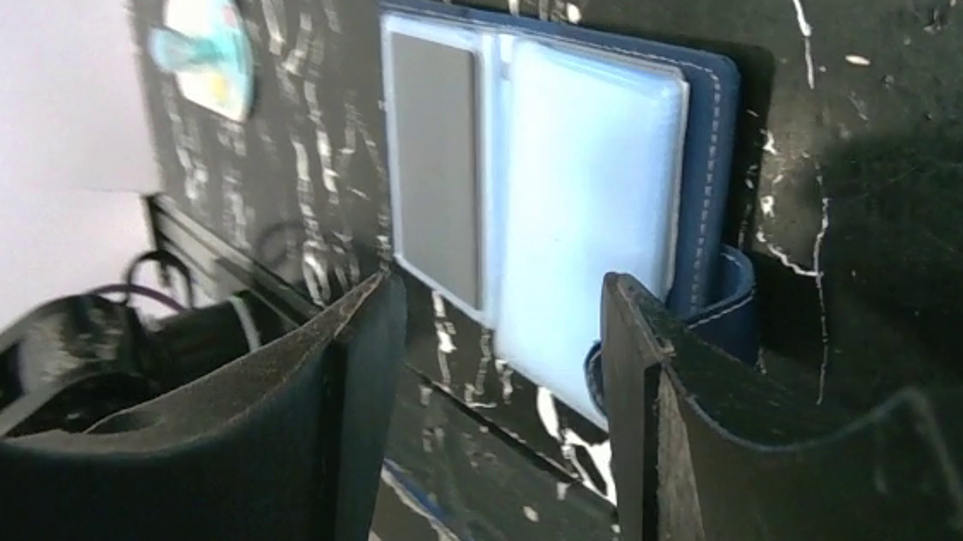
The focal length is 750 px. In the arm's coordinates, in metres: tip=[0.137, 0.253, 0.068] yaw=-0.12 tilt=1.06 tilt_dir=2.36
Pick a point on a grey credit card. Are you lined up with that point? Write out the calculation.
Grey credit card: pixel (430, 69)
Where the gripper would land if it went straight down: (648, 244)
Offset right in the image: about -0.096 m
Offset up in the image: about 0.031 m
Image right, in the arm's axes = (cos(yaw), sin(yaw)) = (cos(-0.12), sin(-0.12)) = (0.993, -0.120)
Image up, in the arm's axes = (-sin(yaw), cos(yaw)) = (0.120, 0.993)
Move = offset right * image right + offset up * image up = -0.096 * (0.993, -0.120) + 0.031 * (0.120, 0.993) = (-0.092, 0.042) m
New position = tip + move = (0.137, 0.253) + (-0.092, 0.042) = (0.045, 0.295) m
Distance to move = sqrt((-0.092)^2 + 0.042^2) = 0.101 m
Lined up (within 0.02 m)? 0.101 >= 0.02, so no
